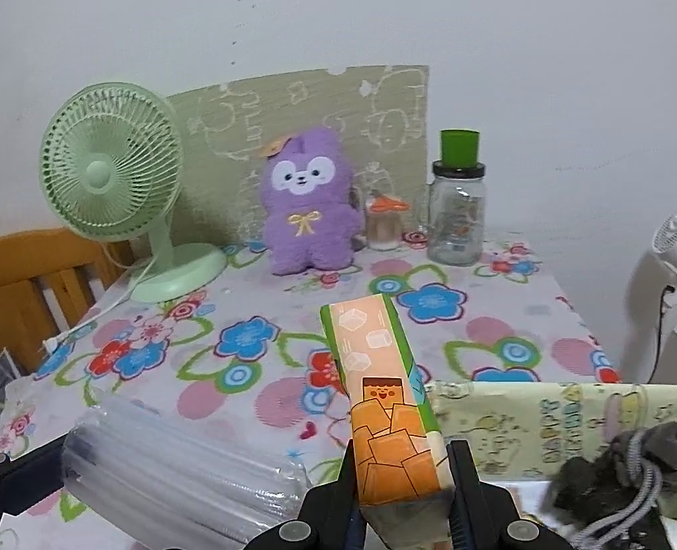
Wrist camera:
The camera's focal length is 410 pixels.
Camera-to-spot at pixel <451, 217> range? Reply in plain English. The camera sees the spot at pixel <451, 217> at a depth of 0.535 m.
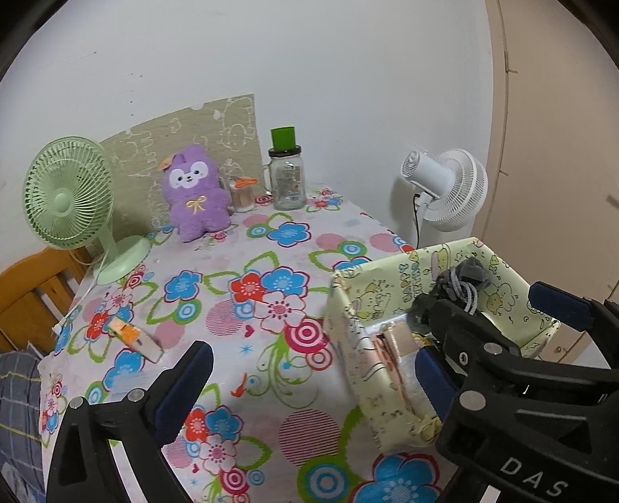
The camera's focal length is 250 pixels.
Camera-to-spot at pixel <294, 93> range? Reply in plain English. The camera sees the spot at pixel <294, 93> at a depth of 0.550 m.
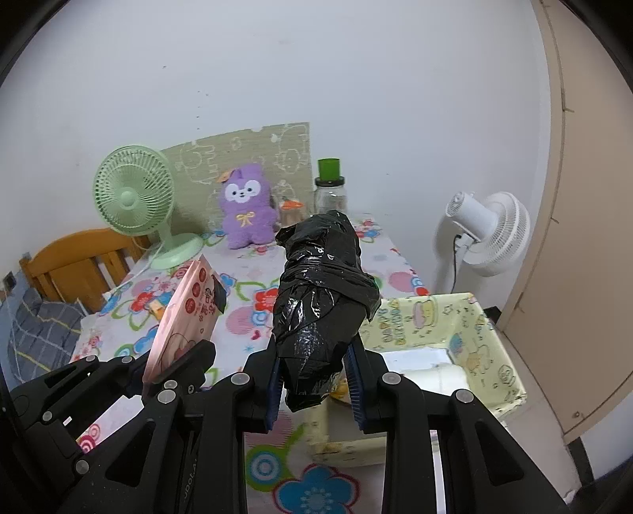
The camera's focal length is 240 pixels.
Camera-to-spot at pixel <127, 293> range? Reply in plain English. The camera sees the spot at pixel <127, 293> at a depth of 0.463 m.
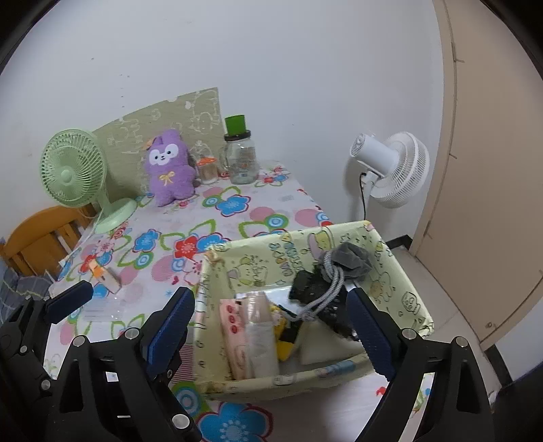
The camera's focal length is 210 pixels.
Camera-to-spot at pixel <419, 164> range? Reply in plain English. The camera sees the spot at pixel <419, 164> at a depth of 0.495 m.
